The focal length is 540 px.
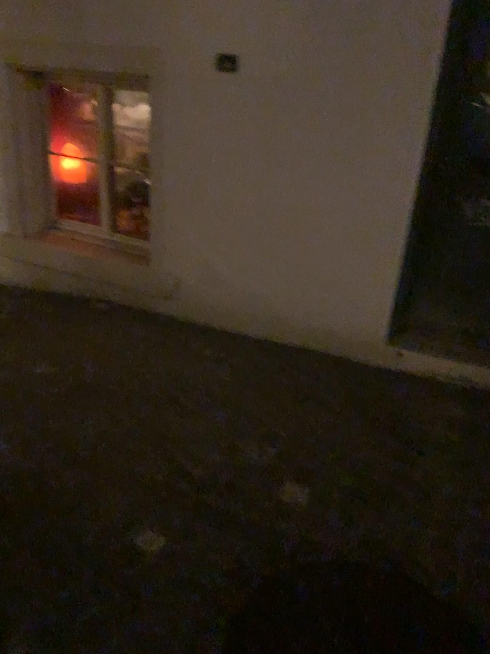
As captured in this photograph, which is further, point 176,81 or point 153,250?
point 153,250

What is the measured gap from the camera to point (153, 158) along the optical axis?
9.68 feet

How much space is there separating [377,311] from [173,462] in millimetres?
1282

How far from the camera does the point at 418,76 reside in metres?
2.27

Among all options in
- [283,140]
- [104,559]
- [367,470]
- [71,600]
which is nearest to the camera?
[71,600]

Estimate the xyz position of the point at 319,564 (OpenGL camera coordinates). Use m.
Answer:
(0.23, -0.74, -1.64)

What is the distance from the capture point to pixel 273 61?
98.3 inches

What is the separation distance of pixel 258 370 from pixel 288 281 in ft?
1.70

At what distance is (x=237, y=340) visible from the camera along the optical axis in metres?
2.97

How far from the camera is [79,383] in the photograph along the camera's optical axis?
2523 millimetres

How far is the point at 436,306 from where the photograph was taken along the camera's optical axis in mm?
2799

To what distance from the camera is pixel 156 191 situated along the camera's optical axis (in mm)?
3020

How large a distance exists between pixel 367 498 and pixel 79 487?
1.01m

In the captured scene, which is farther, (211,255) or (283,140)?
(211,255)

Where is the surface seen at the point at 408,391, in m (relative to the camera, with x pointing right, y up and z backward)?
(0.77, -0.33, -2.53)

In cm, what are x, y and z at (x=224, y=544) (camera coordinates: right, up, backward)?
(-6, -70, -169)

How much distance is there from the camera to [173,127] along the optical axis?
9.34 ft

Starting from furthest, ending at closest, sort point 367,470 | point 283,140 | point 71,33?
point 71,33 → point 283,140 → point 367,470

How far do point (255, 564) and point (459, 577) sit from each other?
62 cm

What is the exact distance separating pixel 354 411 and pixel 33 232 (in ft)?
8.31

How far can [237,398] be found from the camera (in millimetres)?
2439

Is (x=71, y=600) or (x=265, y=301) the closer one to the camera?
(x=71, y=600)

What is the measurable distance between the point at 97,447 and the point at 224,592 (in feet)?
2.73
